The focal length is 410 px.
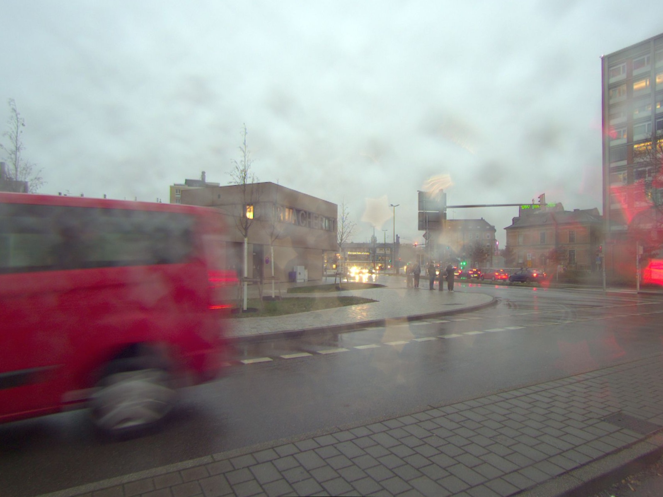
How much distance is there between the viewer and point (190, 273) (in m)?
3.73

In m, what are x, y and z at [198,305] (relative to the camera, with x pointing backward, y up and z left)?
(-3.75, -0.51, 1.22)

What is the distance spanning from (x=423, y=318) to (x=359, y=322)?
1883 mm

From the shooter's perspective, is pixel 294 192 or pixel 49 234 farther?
pixel 294 192

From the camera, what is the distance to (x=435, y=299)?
16067mm

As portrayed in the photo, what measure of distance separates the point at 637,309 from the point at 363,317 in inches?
925

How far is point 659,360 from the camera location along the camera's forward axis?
24.2 m

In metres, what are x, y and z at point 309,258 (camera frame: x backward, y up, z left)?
(-37.53, -0.89, 2.04)

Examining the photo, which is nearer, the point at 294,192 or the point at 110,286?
the point at 110,286

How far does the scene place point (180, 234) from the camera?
12.1 ft

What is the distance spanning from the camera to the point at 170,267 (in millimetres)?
3634

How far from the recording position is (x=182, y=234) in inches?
145

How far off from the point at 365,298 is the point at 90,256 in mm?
14232

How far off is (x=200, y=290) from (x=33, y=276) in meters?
1.27

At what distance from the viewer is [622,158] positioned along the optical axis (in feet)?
233

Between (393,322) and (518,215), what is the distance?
55.8 metres

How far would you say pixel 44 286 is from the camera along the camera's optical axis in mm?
3096

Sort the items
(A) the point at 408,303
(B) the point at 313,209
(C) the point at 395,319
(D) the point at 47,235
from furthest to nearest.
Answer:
1. (B) the point at 313,209
2. (A) the point at 408,303
3. (C) the point at 395,319
4. (D) the point at 47,235

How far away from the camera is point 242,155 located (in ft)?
44.5

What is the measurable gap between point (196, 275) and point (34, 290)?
121 cm

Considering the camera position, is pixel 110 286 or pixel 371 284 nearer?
pixel 110 286

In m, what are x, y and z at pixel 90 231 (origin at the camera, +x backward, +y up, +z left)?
(-3.32, 0.14, 1.96)

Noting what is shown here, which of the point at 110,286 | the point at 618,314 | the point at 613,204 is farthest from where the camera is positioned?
the point at 613,204
